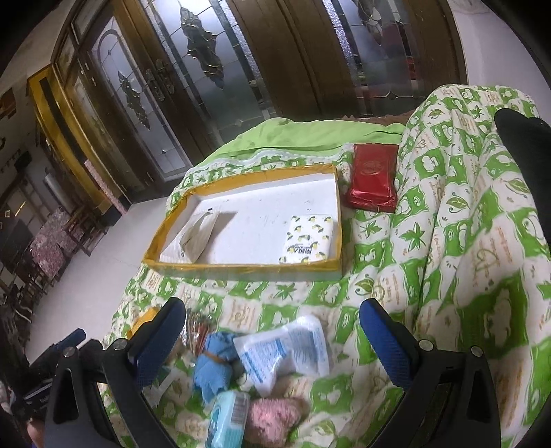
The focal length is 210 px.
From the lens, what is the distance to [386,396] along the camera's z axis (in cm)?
10.9

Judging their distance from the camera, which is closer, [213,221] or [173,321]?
[173,321]

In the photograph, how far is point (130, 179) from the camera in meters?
1.98

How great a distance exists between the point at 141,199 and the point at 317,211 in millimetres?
2549

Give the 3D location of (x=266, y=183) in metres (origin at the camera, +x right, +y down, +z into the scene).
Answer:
(-0.010, -0.097, 0.367)

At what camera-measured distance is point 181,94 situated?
1.03 m

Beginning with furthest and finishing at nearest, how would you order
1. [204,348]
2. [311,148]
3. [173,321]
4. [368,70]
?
[368,70]
[311,148]
[204,348]
[173,321]

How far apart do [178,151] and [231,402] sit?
1694 millimetres

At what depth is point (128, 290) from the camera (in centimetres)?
34.2

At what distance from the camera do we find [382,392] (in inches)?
4.54

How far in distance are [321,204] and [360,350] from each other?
0.22 m

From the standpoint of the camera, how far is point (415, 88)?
60.6 centimetres

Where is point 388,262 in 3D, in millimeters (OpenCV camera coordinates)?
(103, 22, 167)

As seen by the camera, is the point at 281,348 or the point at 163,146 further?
the point at 163,146

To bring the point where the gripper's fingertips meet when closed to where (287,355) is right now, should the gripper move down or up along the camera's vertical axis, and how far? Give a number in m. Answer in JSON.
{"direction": "down", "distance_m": 0.067}

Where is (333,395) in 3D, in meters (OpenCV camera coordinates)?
(0.050, 0.129, 0.133)

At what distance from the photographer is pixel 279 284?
0.24 meters

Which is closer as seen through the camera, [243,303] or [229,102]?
[243,303]

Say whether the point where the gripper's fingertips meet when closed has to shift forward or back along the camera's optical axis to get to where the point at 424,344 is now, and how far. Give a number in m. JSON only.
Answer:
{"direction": "back", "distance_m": 0.069}

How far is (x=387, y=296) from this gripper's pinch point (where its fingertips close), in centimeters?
9.6

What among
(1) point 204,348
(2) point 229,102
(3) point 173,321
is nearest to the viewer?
(3) point 173,321

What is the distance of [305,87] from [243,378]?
1.09 m

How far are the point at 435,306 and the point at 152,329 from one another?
0.18 m

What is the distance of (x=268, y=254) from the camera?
0.28 metres

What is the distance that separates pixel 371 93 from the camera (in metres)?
0.73

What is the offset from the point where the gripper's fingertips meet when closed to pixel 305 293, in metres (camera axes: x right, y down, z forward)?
(0.035, 0.023, 0.094)

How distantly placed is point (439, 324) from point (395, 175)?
0.752 ft
